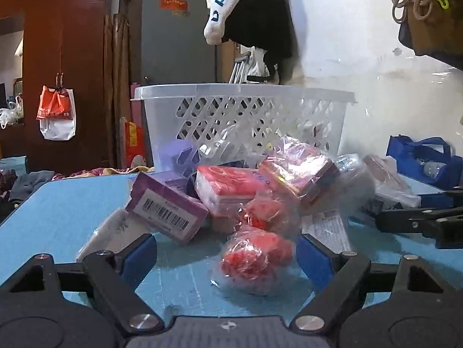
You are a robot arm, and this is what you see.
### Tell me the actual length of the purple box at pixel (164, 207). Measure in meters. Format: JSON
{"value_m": 0.061}

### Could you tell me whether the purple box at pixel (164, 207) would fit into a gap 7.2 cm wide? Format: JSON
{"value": true}

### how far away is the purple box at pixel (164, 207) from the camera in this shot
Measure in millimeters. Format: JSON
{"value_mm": 209}

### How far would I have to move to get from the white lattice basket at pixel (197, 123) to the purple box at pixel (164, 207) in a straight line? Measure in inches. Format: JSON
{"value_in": 4.8}

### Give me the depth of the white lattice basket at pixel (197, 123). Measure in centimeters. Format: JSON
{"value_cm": 29.9}

